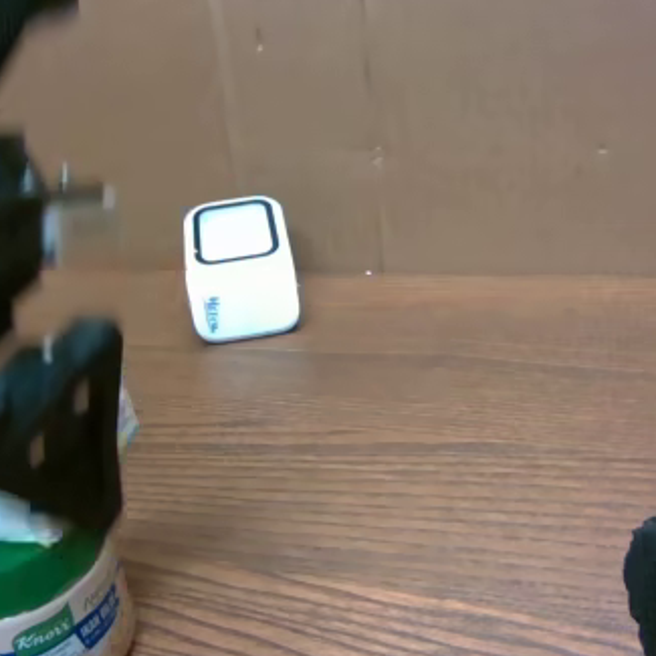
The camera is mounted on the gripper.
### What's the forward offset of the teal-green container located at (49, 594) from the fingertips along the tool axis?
108 mm forward.

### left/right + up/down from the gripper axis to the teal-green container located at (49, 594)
Move 102 mm left and 131 mm down.

